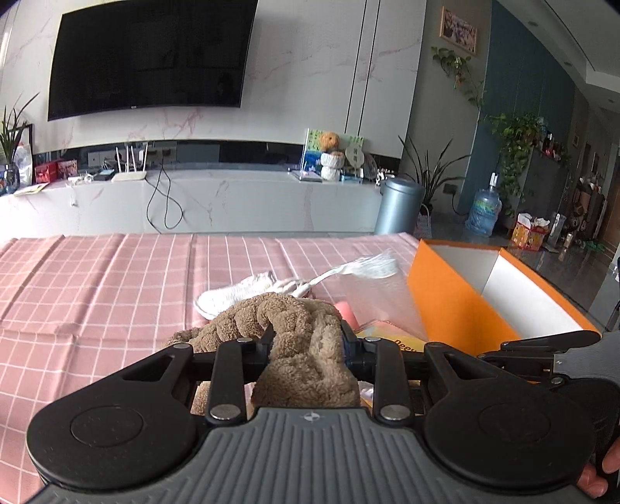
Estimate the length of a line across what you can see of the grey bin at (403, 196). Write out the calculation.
Real size ≈ 23.3 cm
Edge pixels: (380, 205), (419, 211)
Size in pixels = √((419 - 380)² + (211 - 205)²) = 39 px
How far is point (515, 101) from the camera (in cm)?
199.5
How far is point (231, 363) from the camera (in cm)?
8.4
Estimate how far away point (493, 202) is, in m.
2.161
